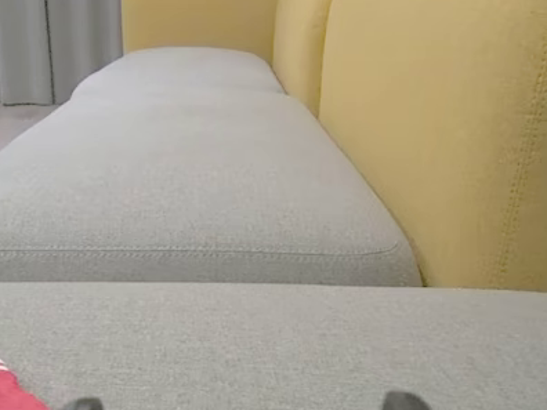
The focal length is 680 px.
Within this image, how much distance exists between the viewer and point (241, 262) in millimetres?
683

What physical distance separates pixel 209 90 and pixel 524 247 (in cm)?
106.5

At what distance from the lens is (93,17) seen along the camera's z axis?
382.3 cm

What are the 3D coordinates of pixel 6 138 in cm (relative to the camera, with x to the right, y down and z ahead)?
(-112.1, -27.5, 292.4)

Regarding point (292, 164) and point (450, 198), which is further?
point (292, 164)

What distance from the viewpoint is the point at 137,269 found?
675 mm

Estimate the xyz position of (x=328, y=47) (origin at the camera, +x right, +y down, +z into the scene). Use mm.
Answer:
(121, -349, 1687)

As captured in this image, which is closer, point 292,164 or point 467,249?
point 467,249

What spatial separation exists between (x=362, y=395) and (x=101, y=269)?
1.333 ft

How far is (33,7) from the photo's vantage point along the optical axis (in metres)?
3.776

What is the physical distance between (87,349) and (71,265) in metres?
0.331

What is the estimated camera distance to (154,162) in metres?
0.880

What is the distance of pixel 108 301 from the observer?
1.455 feet

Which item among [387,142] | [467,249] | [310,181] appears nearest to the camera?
[467,249]

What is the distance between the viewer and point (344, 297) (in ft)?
1.562

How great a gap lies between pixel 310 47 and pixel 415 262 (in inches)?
45.69

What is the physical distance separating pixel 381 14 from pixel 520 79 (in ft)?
1.819

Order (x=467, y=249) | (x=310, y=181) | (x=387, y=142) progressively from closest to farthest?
1. (x=467, y=249)
2. (x=310, y=181)
3. (x=387, y=142)

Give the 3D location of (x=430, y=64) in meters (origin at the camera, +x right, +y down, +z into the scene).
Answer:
(0.180, -0.157, 0.857)

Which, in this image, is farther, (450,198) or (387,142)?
(387,142)

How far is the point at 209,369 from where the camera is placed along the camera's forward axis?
1.134 ft

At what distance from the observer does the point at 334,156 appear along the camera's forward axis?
1078 millimetres

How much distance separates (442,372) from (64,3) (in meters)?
3.792
